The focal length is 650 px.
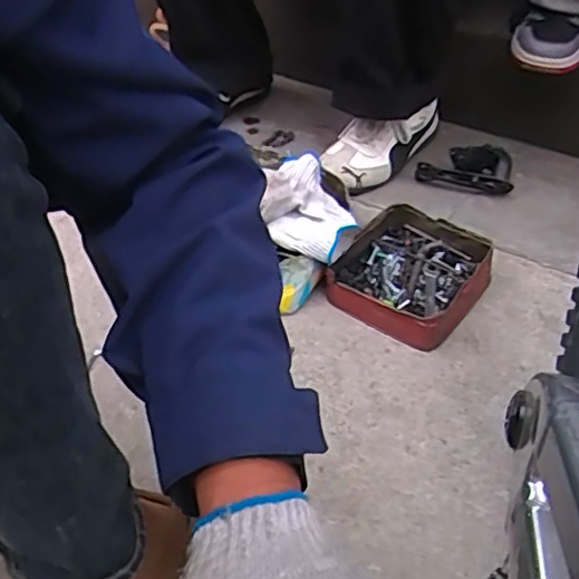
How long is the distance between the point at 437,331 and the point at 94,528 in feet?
1.369

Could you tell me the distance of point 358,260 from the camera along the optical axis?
31.85 inches

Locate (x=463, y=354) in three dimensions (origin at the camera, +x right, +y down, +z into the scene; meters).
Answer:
(0.193, 0.072, 0.713)

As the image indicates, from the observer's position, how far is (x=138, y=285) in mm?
326

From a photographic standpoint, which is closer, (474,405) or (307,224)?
(474,405)

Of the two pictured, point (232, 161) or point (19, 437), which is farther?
point (232, 161)

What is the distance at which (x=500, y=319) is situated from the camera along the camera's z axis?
0.743 metres

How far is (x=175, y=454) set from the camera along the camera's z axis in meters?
0.312

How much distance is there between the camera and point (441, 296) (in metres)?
0.761

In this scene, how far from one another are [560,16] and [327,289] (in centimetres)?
44.6

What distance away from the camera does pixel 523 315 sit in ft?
2.423

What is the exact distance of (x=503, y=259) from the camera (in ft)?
2.646

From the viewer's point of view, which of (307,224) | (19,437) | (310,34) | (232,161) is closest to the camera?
(19,437)

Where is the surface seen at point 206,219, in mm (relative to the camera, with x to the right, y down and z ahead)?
(-42, -36, 339)

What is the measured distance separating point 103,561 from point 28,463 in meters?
0.133

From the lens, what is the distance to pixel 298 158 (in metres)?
0.814

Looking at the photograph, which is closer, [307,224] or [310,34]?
[307,224]

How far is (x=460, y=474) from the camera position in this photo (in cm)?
61.3

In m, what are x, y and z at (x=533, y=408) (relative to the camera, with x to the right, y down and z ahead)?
(0.099, 0.048, 0.259)

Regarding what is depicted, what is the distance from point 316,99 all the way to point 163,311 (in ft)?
2.849

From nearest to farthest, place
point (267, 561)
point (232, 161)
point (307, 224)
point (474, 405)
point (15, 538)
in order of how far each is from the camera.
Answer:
point (267, 561), point (232, 161), point (15, 538), point (474, 405), point (307, 224)

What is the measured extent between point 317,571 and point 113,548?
0.238 metres

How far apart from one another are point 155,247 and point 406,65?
70.7 centimetres
